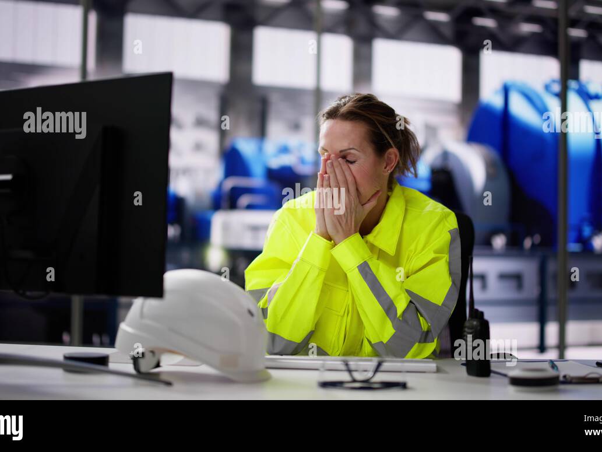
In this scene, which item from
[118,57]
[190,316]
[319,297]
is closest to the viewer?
[190,316]

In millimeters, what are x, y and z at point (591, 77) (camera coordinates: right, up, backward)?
(1919, 981, -4024)

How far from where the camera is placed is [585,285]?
3971 millimetres

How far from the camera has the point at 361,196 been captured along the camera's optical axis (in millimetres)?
1926

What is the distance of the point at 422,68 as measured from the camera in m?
4.04

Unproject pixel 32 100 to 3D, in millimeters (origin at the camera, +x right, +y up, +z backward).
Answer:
(-546, 256, -1262)

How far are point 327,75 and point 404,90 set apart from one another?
518mm

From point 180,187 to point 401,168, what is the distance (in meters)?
2.34

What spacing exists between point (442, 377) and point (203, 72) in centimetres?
319

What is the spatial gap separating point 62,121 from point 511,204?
3.35 metres

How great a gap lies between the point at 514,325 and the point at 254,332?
10.4 feet

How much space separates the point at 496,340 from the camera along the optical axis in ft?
12.3

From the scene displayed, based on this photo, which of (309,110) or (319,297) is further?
(309,110)

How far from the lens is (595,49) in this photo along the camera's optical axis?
4.05 m

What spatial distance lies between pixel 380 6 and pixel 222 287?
3.38 metres

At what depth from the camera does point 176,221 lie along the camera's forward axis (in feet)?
13.4

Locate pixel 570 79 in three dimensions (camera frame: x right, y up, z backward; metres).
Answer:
(1.77, 0.96, -4.01)

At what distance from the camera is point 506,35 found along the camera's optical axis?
411 centimetres

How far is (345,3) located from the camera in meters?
4.08

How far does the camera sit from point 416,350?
1726mm

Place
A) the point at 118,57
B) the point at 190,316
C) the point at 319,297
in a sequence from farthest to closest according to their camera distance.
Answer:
the point at 118,57 → the point at 319,297 → the point at 190,316

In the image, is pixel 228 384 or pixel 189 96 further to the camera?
pixel 189 96

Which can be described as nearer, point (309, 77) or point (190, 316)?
point (190, 316)
